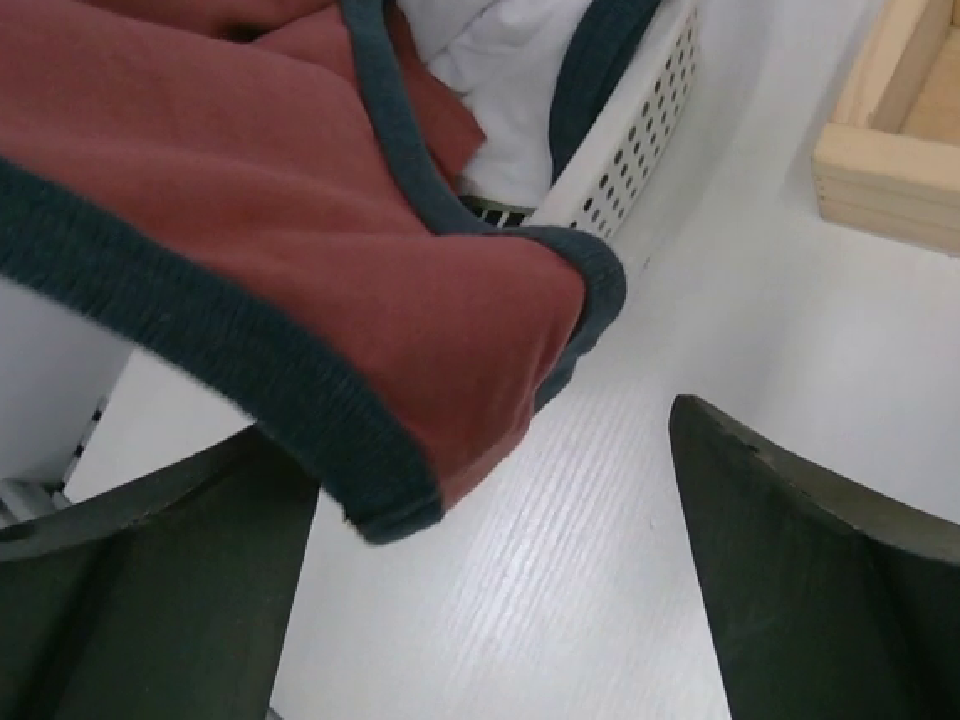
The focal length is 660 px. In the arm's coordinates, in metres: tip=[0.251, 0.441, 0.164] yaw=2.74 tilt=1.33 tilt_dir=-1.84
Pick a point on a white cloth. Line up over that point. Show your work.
White cloth: at (516, 15)
Spot straight below the gripper: (676, 503)
Offset right in the image ≈ -0.007 m
Offset up in the image ≈ 0.151 m
Image right, in the arm's axes = (cos(yaw), sin(yaw)) = (cos(2.74), sin(2.74)) = (-0.920, 0.391)
Image up, in the arm's axes = (-sin(yaw), cos(yaw)) = (-0.391, -0.920)
Move = offset right × image right + offset up × image up = -0.007 × (-0.920, 0.391) + 0.151 × (-0.391, -0.920) = (-0.053, -0.142) m
New position = tip + move = (0.251, 0.441) + (-0.053, -0.142) = (0.198, 0.299) m
Length of the move = √((-0.053)² + (-0.142)²) = 0.152 m
Already lined up (within 0.02 m)? 0.152 ≥ 0.02, so no
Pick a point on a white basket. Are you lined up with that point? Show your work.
White basket: at (633, 166)
Spot straight below the gripper: (676, 503)
Offset right in the image ≈ 0.006 m (measured in the arm's xy plane; from this camera angle, the point appears left of the landing spot)
Offset up in the image ≈ 0.136 m
Image right, in the arm's axes = (cos(yaw), sin(yaw)) = (cos(2.74), sin(2.74)) = (-0.920, 0.391)
Image up, in the arm's axes = (-sin(yaw), cos(yaw)) = (-0.391, -0.920)
Move = offset right × image right + offset up × image up = 0.006 × (-0.920, 0.391) + 0.136 × (-0.391, -0.920) = (-0.059, -0.123) m
New position = tip + move = (0.251, 0.441) + (-0.059, -0.123) = (0.192, 0.318) m
Length of the move = √((-0.059)² + (-0.123)²) = 0.136 m
Lined up (within 0.02 m)? 0.136 ≥ 0.02, so no
